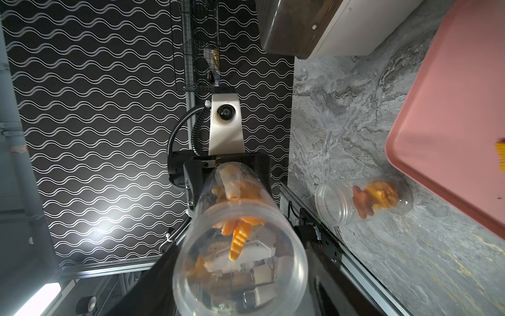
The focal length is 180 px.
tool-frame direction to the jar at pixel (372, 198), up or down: down
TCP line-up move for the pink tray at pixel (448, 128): right: 10.3 inches, up: 0.5 inches
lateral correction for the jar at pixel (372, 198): right
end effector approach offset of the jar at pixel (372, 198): 6.2 inches
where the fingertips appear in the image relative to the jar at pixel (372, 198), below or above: below
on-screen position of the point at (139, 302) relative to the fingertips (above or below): below
